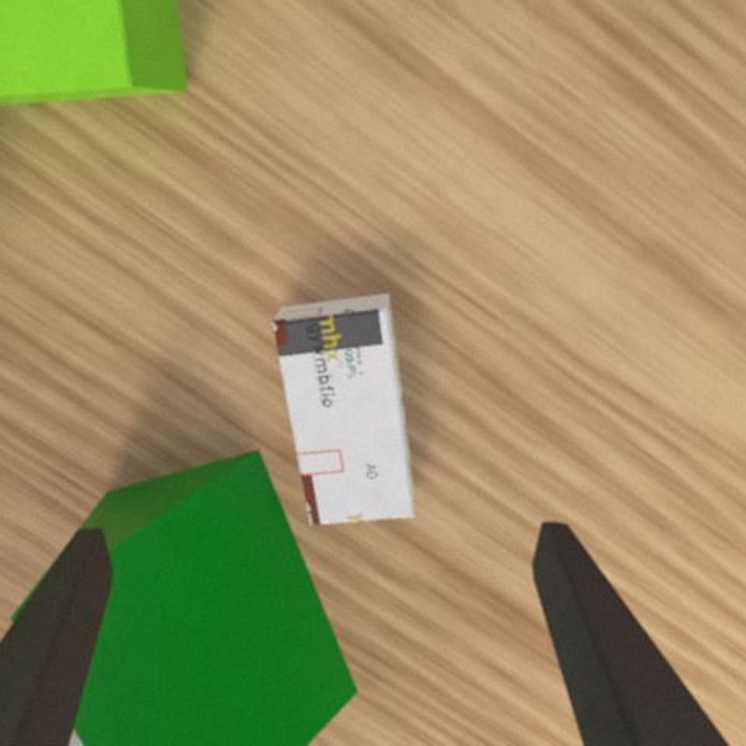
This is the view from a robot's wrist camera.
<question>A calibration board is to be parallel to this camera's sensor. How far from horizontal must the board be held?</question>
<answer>20°.</answer>
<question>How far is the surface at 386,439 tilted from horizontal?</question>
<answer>0°.</answer>
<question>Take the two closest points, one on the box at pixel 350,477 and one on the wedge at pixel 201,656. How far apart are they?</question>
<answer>0.010 m.</answer>
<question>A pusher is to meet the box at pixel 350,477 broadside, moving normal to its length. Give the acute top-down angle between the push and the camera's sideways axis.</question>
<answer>12°.</answer>
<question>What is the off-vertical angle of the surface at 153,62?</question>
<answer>0°.</answer>
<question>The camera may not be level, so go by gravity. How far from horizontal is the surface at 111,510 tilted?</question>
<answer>90°.</answer>
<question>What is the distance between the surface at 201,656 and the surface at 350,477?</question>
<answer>0.060 m.</answer>
